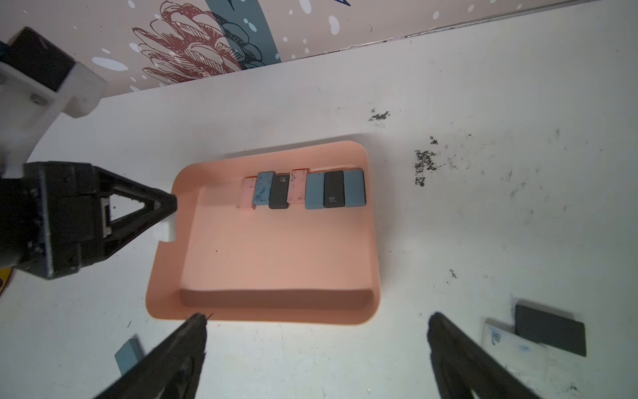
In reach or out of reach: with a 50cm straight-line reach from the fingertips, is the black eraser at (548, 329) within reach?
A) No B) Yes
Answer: B
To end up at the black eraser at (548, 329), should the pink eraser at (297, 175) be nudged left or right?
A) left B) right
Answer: B
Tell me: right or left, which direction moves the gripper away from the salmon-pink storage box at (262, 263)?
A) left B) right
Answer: B
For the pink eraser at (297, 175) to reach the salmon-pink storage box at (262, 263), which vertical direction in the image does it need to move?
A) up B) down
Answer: B
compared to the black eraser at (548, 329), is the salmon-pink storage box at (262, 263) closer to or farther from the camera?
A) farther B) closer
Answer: A
